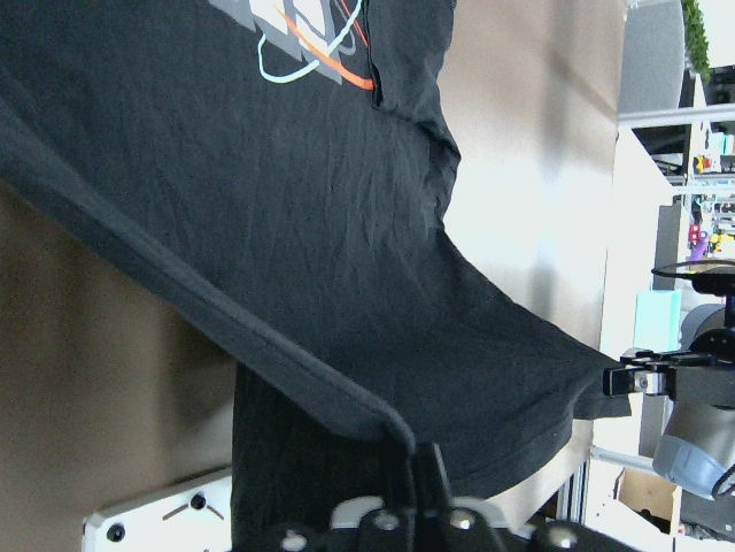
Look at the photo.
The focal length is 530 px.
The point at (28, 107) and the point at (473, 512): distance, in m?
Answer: My estimate is 0.18 m.
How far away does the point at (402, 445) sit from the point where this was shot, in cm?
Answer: Estimated at 14 cm.
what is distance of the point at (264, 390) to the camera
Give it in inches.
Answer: 7 in, roughly.
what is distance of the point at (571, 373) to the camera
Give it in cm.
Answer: Close to 26 cm.
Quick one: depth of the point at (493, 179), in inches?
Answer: That's 26 in.
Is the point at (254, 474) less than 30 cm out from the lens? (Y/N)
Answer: Y
